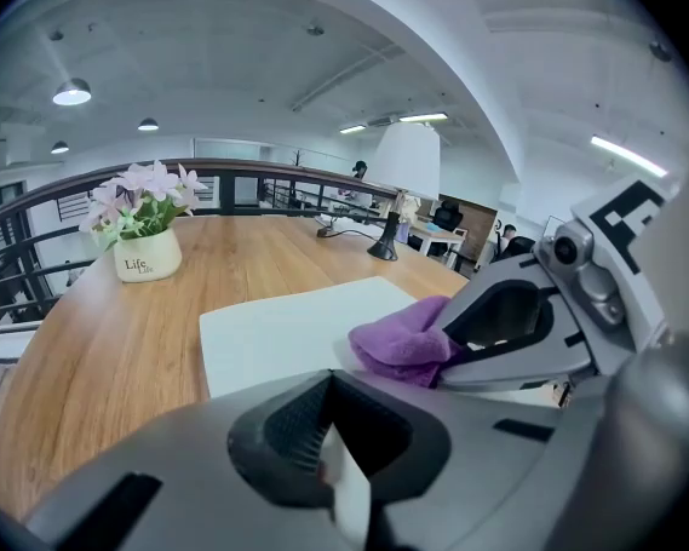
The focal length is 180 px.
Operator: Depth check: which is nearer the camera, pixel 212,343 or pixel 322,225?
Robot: Pixel 212,343
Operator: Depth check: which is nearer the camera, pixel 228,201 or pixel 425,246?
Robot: Pixel 228,201
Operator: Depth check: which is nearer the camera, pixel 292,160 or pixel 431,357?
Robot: Pixel 431,357
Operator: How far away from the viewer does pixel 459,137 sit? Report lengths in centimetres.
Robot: About 360.4 cm
